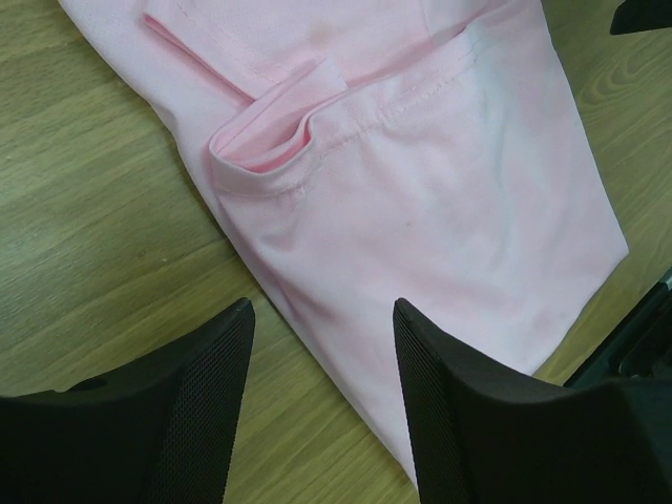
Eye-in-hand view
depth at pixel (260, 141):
0.181 m
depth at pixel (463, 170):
0.219 m
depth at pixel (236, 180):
0.167 m
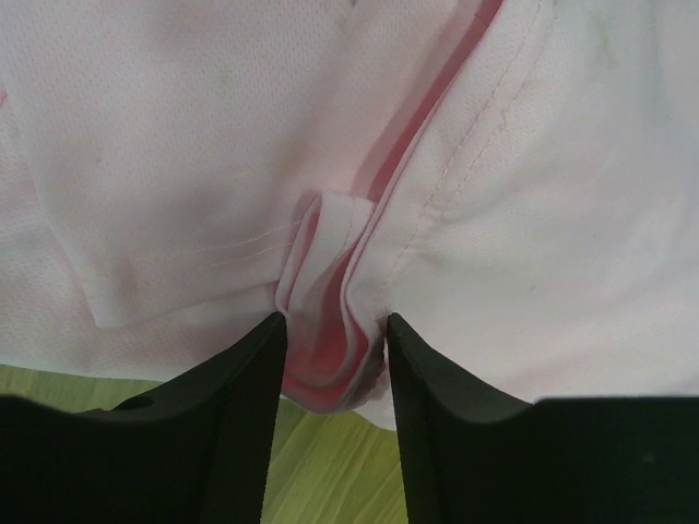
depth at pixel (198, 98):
0.110 m
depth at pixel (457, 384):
0.083 m
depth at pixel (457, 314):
0.160 m
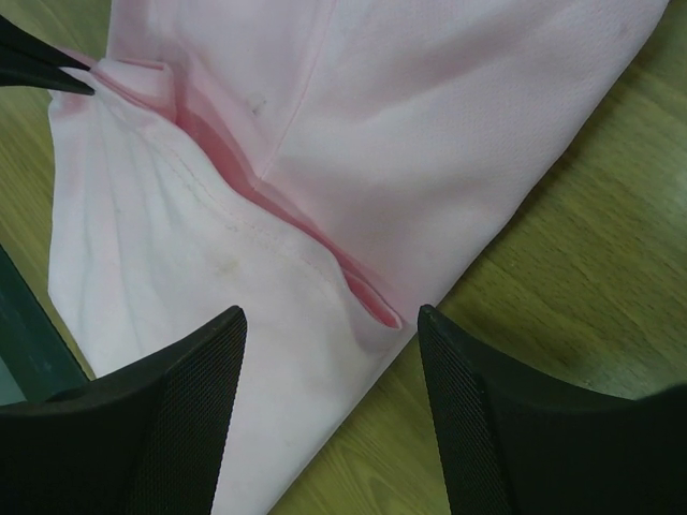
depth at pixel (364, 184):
0.165 m
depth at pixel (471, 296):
0.161 m
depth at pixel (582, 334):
0.143 m
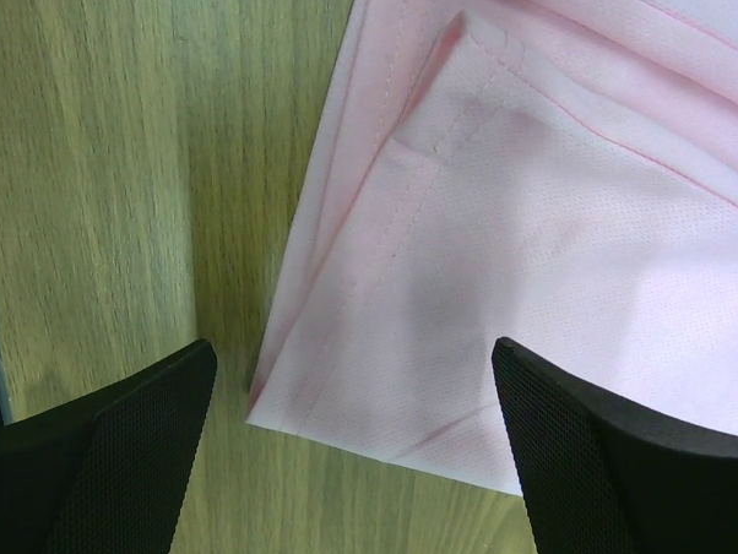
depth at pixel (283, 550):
0.188 m
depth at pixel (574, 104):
0.137 m
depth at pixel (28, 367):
0.156 m
